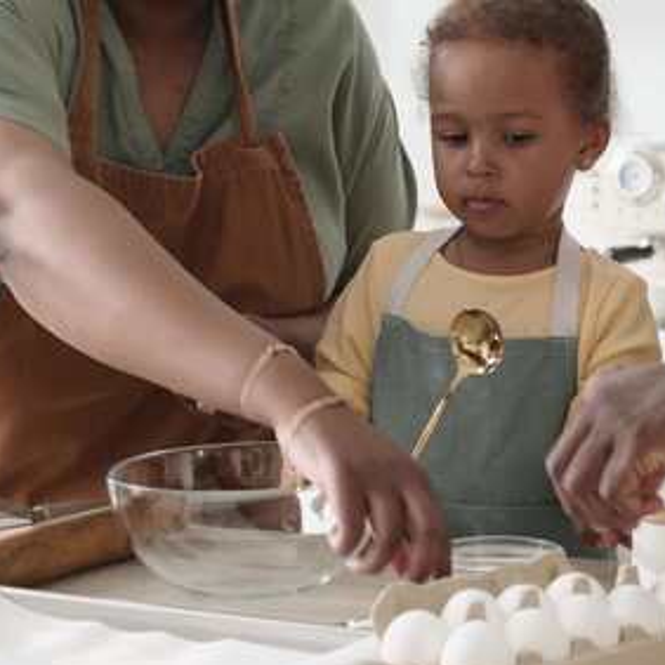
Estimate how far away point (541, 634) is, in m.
1.556
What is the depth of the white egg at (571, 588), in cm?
164.1
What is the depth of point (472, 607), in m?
1.603
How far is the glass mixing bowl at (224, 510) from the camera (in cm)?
187.2
